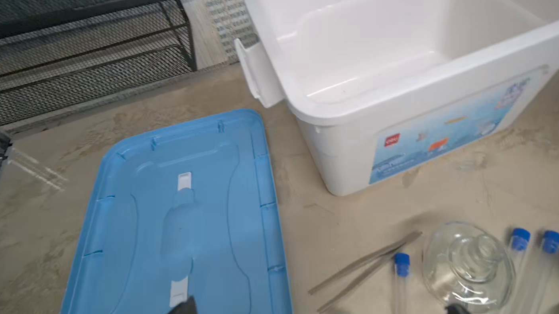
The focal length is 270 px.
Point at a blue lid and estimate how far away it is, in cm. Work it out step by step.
Position in the image: (181, 230)
Edge pixels: (69, 279), (283, 249)
Size in the image = sqrt((283 - 69)^2 + (279 - 249)^2) = 216 px
Actual size: about 24.9 cm
Depth = focal length * actual size / size in the image = 270 * 24.9 / 216 = 31.1 cm
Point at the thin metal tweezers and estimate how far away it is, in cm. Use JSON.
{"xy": [380, 256], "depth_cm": 30.1}
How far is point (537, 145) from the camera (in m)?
0.36
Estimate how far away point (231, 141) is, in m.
0.41
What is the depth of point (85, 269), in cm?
32.0
